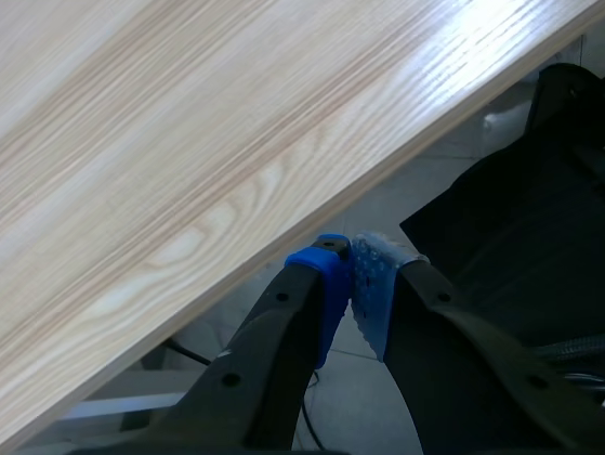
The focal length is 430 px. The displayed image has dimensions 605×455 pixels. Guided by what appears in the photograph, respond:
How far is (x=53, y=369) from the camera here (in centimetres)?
23.9

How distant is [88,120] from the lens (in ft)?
0.94

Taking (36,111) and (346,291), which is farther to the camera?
(36,111)

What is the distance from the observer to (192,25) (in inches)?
10.61

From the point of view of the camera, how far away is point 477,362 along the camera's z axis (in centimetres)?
7.0

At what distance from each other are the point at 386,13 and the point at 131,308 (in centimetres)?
20.1

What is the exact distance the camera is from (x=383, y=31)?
0.21 m

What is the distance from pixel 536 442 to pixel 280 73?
0.21 meters

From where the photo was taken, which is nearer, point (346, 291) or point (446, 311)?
point (446, 311)

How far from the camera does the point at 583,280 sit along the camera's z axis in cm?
33.6

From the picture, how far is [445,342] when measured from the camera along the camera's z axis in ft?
0.26

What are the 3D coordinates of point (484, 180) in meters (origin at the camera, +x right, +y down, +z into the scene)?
(0.171, -0.044, 0.393)

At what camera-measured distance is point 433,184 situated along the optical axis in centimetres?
96.6

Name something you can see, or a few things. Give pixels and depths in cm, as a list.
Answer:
- table (184,129): 24.8 cm

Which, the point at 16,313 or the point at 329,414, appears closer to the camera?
the point at 16,313

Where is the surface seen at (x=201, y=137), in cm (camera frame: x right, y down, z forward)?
(-5.6, -5.0, 24.0)

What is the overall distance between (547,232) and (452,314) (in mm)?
331

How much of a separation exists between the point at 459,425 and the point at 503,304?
31.9 centimetres
